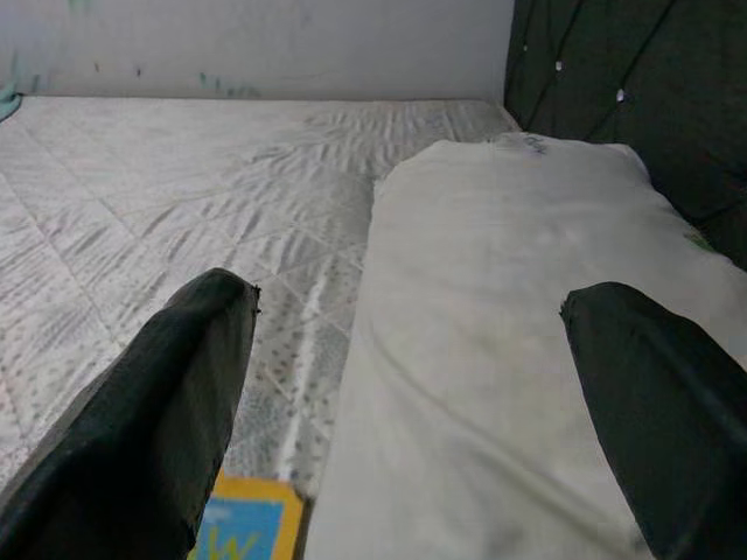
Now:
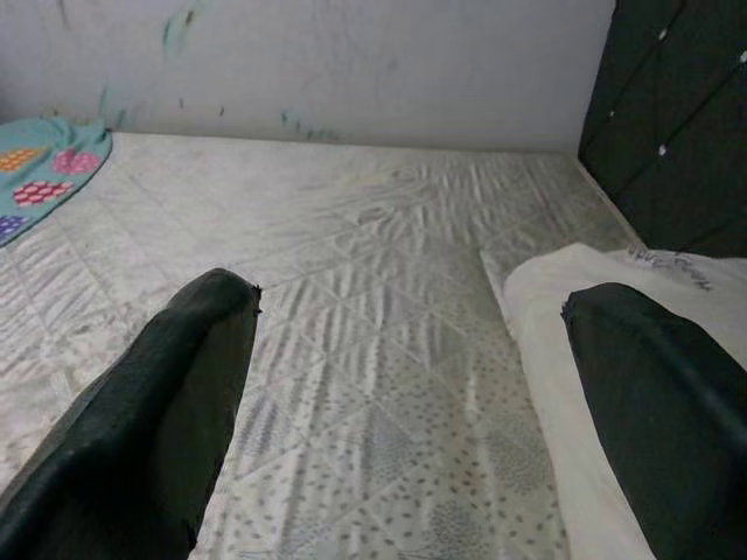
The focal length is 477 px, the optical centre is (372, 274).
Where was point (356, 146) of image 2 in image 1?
[276, 101]
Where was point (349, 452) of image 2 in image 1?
hidden
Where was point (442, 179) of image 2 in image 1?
[356, 122]
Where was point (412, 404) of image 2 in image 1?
hidden
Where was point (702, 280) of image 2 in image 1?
[540, 149]
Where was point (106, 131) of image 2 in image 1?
[17, 94]
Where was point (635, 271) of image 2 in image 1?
[479, 149]
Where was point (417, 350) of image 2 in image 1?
[268, 259]
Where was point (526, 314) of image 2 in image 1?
[380, 212]
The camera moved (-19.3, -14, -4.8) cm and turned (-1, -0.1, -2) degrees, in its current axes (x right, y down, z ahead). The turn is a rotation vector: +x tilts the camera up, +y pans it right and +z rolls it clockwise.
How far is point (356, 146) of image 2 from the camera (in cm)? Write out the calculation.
Match in image 1: (276, 101)
Lens distortion: small
Corrected for the turn = (276, 101) rotated by (1, 0.1, 2) degrees = (283, 88)
Disparity in x = 283 - 356 = -73 px
Pixels from centre = 283 - 372 = -89 px
Depth = (focal length * move right - pixels from centre * move ahead) / disparity = (477 * (-19.3) - (-89) * (-4.8)) / (-73) = (-9206.1 - 427.2) / (-73) = -9633.3 / (-73) = 132.0 cm
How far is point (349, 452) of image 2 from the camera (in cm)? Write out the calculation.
Match in image 1: hidden, so can't triangulate
Estimated depth ≈ 52.8 cm
